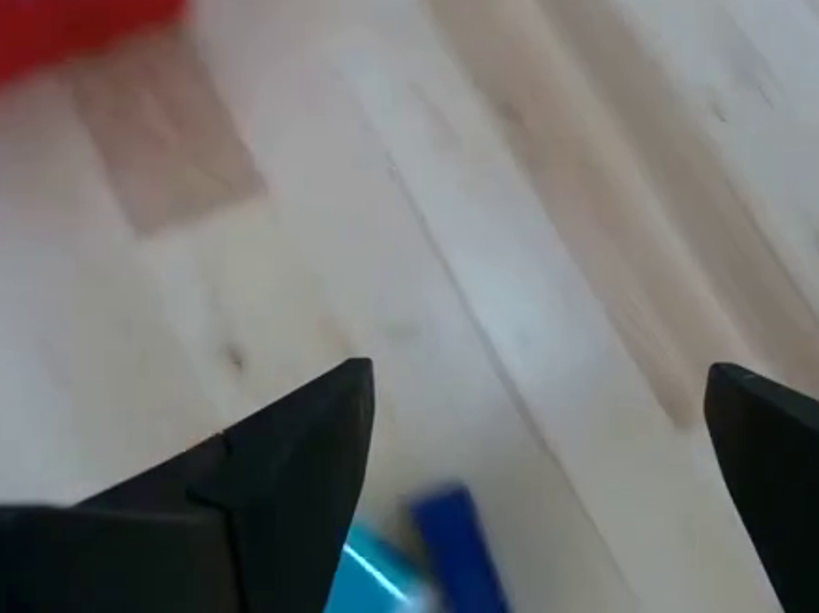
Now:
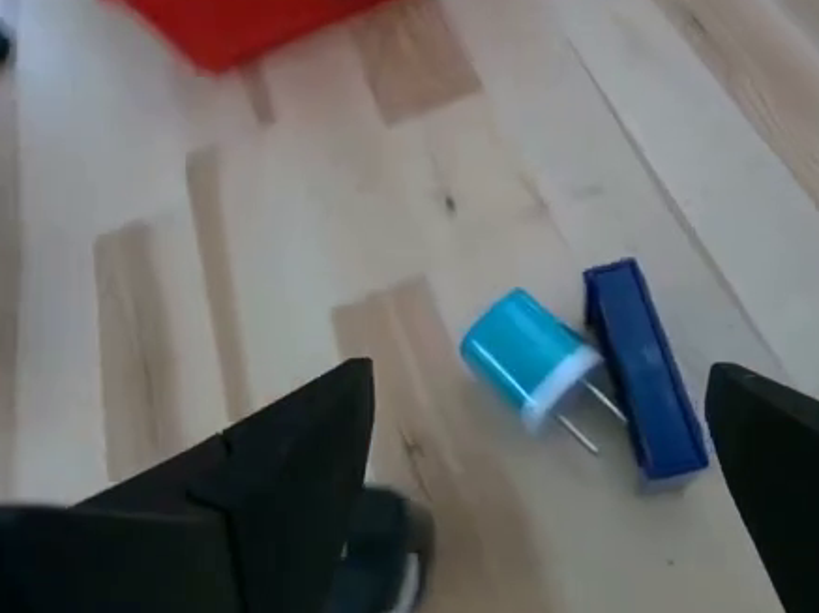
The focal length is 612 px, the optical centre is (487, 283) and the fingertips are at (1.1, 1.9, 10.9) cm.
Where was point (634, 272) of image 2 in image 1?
[464, 505]
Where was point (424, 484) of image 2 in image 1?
out of view
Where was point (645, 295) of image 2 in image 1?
[477, 530]
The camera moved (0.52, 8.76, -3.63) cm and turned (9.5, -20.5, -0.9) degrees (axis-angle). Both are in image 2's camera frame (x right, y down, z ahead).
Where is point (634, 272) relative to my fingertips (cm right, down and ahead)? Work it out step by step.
In image 1: (464, 505)
Lens distortion: small
Corrected for the turn = (464, 505) rotated by (-9.5, 20.5, 0.9) degrees = (693, 647)
Shift in y = 647 - 272 = 375 px
Pixels from centre = 647 - 283 = 364 px
Depth = (focal length * move down - pixels from centre * move ahead) / shift = (612 * 8.76 - 364 * (-3.63)) / 375 = (5361.12 - (-1321.32)) / 375 = 6682.44 / 375 = 17.8 cm
Right of the camera = (x - centre x) * depth / focal length = (634 - 487) * 17.8 / 612 = 4.3 cm
Down from the camera = (y - centre y) * depth / focal length = (272 - 283) * 17.8 / 612 = -0.3 cm
Offset = (right, down, depth) - fingertips = (4.3, -0.3, 17.8) - (1.1, 1.9, 10.9) = (3.2, -2.2, 6.9) cm
Between the fingers? no
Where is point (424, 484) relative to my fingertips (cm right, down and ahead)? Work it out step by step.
In image 1: out of view, so can't triangulate
Depth by eye: about 19.1 cm
Right of the camera = (x - centre x) * depth / focal length = (424 - 487) * 19.1 / 612 = -2.0 cm
Down from the camera = (y - centre y) * depth / focal length = (484 - 283) * 19.1 / 612 = 6.3 cm
Offset = (right, down, depth) - fingertips = (-2.0, 6.3, 19.1) - (1.1, 1.9, 10.9) = (-3.1, 4.4, 8.2) cm
Between the fingers? no
